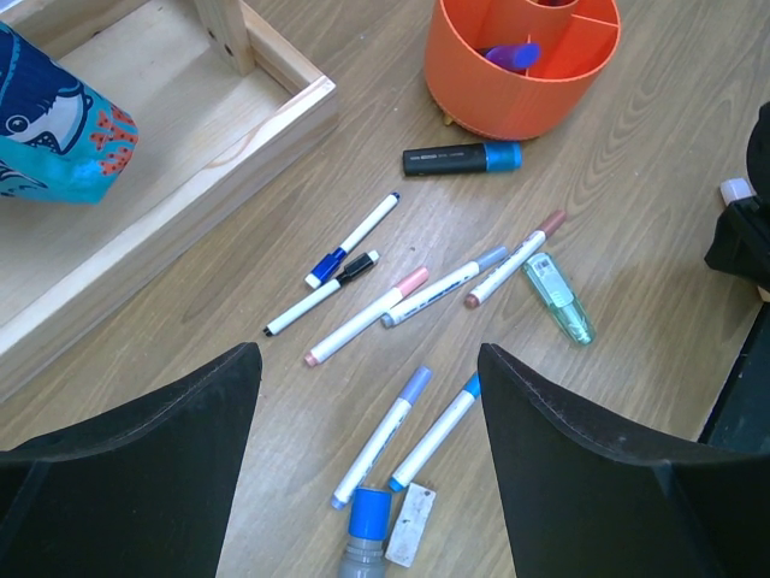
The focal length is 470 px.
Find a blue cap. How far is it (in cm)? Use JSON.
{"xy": [369, 512], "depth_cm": 32.5}
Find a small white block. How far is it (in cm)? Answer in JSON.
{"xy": [418, 502], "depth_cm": 34.3}
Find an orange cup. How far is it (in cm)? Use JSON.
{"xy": [493, 101], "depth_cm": 37.3}
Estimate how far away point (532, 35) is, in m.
0.354
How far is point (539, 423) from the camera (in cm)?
9.1
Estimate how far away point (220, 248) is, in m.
0.396
